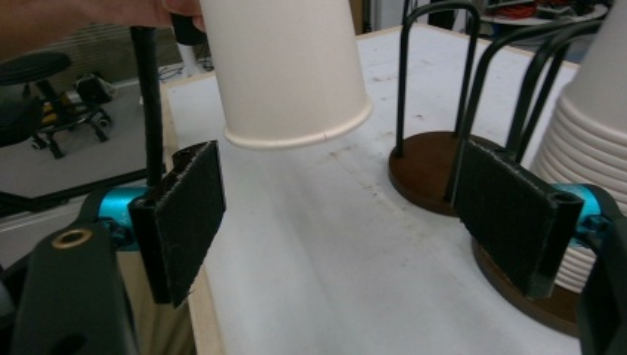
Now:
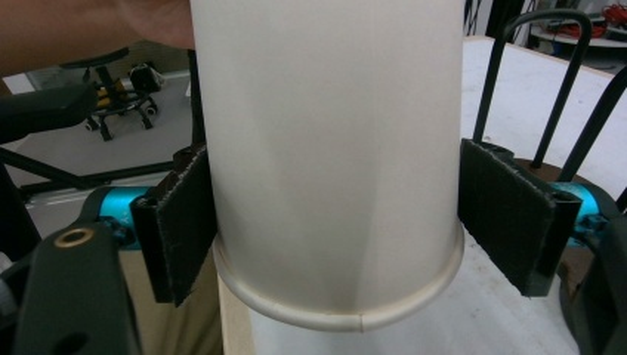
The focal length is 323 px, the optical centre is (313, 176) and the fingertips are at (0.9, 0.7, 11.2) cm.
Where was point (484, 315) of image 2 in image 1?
[412, 263]
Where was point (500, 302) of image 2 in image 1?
[425, 251]
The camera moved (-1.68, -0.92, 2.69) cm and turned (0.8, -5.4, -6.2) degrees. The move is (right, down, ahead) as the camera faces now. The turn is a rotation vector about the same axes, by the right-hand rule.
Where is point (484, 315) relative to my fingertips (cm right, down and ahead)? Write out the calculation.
In image 1: (412, 263)
Lens distortion: small
With the camera's turn undone = (412, 263) rotated by (-0.8, 5.4, 6.2) degrees = (436, 283)
Shift in x = 436 − 484 = -48 px
Pixels from centre = 436 − 313 = 123 px
Depth = (focal length × move right − pixels from centre × move ahead) ÷ shift = (323 × (-1.68) − 123 × 2.69) ÷ (-48) = (-542.64 − 330.87) ÷ (-48) = -873.51 ÷ (-48) = 18.2 cm
Right of the camera ≈ 9.8 cm
Down from the camera ≈ 7.9 cm
Offset = (right, down, depth) − fingertips = (9.8, 7.9, 18.2) − (0.9, 0.7, 11.2) = (8.9, 7.2, 7.0) cm
Between the fingers? no
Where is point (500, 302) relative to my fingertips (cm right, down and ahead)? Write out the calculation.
In image 1: (425, 251)
Lens distortion: small
With the camera's turn undone = (425, 251) rotated by (-0.8, 5.4, 6.2) degrees = (451, 272)
Shift in x = 451 − 500 = -49 px
Pixels from centre = 451 − 313 = 138 px
Depth = (focal length × move right − pixels from centre × move ahead) ÷ shift = (323 × (-1.68) − 138 × 2.69) ÷ (-49) = (-542.64 − 371.22) ÷ (-49) = -913.86 ÷ (-49) = 18.7 cm
Right of the camera ≈ 11.0 cm
Down from the camera ≈ 7.4 cm
Offset = (right, down, depth) − fingertips = (11.0, 7.4, 18.7) − (0.9, 0.7, 11.2) = (10.1, 6.7, 7.5) cm
Between the fingers? no
